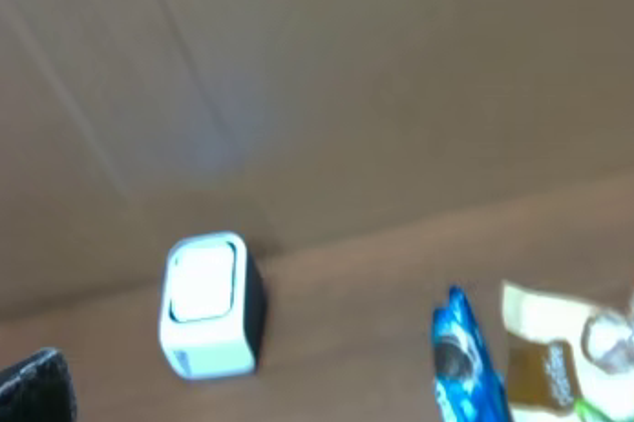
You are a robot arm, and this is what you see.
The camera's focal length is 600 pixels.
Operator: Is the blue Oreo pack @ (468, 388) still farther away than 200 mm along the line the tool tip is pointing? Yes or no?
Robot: Yes.
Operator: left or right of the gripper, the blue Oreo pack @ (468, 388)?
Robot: I'm going with right.
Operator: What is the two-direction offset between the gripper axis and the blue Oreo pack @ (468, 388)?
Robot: Move 92 mm right and 307 mm down.
